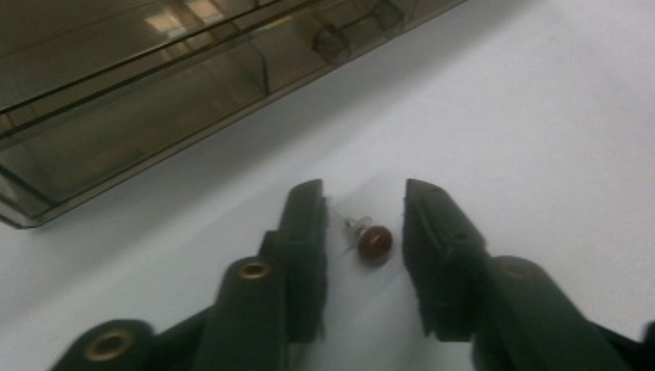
> Estimate the camera's range to the point at <451, 273>.
about 2.8 inches
> From where this photo was taken, how far away is the point at <330, 104>?
about 5.3 inches
> i need the depth for the point at <261, 154>
about 4.8 inches
> Taking depth into account, what's the distance between the point at <223, 96> and the point at <17, 123>?
about 2.0 inches
> At what distance from the camera does the point at <252, 208> appear?
about 4.5 inches
> Find out if the point at <223, 96> is farther than 7 inches from the camera
no
